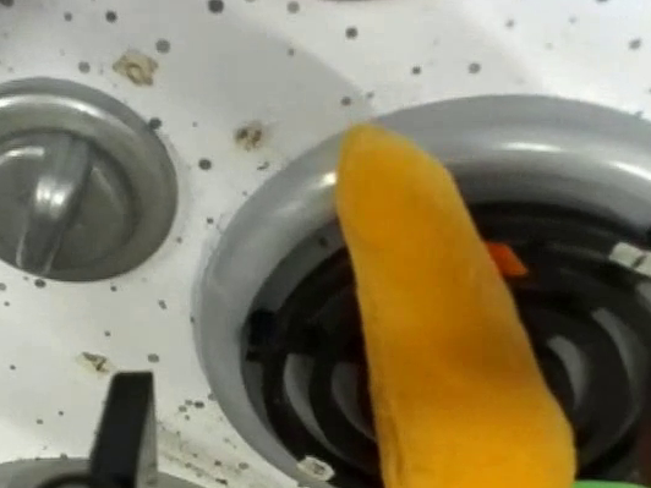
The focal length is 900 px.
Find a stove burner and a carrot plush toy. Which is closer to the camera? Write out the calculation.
Stove burner: pixel (229, 274), depth ≈ 20.8 cm
Carrot plush toy: pixel (455, 358), depth ≈ 15.7 cm
Compare the depths: 15.7 < 20.8
Closer to the camera: carrot plush toy
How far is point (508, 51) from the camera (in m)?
0.17
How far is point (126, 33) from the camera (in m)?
0.18
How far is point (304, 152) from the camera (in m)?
0.19
